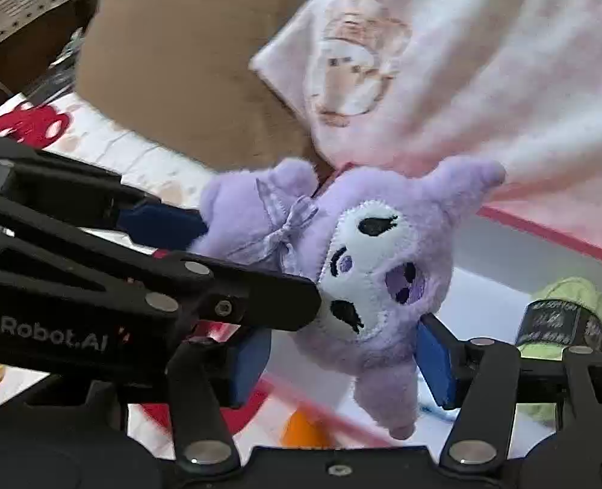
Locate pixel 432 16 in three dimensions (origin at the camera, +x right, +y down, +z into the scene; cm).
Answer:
(10.5, -18.6, 32.2)

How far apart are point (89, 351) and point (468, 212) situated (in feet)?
0.448

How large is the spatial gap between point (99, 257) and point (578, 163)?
0.349m

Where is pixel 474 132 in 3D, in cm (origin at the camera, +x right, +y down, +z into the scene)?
(14.9, -9.6, 35.9)

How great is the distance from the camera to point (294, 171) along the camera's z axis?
6.60 inches

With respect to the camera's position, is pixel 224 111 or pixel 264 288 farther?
pixel 224 111

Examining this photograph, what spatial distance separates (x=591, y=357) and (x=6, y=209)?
142 millimetres

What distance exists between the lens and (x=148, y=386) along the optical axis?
3.38 inches

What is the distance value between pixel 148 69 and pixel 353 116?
362 millimetres

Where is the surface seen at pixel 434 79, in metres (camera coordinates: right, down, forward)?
(0.111, -0.139, 0.348)

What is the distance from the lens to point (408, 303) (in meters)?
0.152

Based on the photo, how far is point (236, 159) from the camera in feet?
1.741

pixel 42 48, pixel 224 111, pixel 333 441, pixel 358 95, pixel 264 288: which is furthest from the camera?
pixel 42 48

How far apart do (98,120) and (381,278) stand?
2.362 ft

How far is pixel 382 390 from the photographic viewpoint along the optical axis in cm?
15.3

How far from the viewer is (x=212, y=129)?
54.4cm

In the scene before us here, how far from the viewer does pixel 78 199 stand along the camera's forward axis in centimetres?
15.6

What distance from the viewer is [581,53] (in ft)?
0.876

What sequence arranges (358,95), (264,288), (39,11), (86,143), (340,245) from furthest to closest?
(39,11) → (86,143) → (358,95) → (340,245) → (264,288)

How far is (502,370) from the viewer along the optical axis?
82 millimetres

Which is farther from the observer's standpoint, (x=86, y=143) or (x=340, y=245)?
(x=86, y=143)

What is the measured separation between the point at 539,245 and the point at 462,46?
17.7 cm

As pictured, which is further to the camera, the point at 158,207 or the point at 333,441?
the point at 333,441
